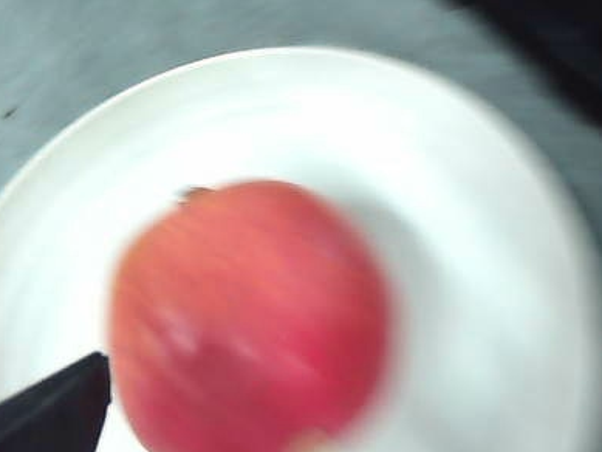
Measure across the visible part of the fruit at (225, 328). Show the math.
True span ≈ 6.7 cm
Opposite edges: (110, 328), (387, 328)
Span in pixels = 387 − 110 = 277 px
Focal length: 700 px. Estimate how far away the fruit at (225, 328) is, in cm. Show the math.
Depth = focal length × true span / span in pixels = 700 × 6.7 / 277 = 16.9 cm
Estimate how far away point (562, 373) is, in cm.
21.0
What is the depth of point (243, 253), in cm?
15.9
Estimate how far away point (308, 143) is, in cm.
25.1
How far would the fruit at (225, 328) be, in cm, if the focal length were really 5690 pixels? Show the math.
Depth = focal length × true span / span in pixels = 5690 × 6.7 / 277 = 137.6 cm
